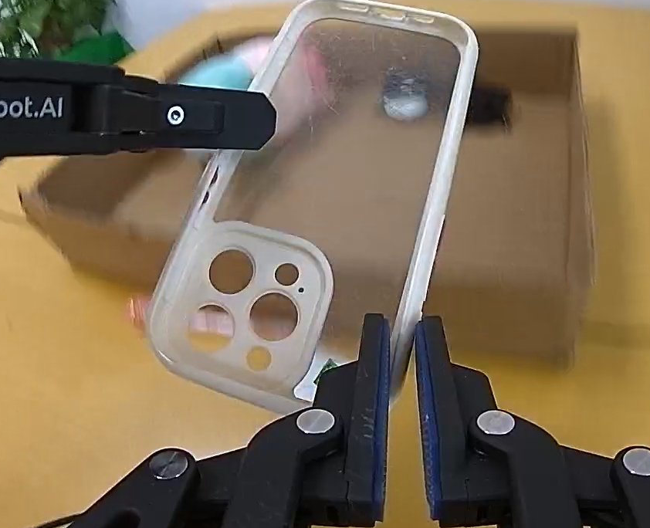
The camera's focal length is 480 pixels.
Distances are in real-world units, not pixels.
spatial distance point <450, 247> to point <181, 459>:
28.1 centimeters
distance camera to point <429, 435>:
7.9 centimeters
lens-to-point <450, 247> distance:
32.5 centimeters
point <231, 134>/point <86, 286> farther from lens:
point <86, 286>
point <360, 303> distance to camera:
13.7 centimeters
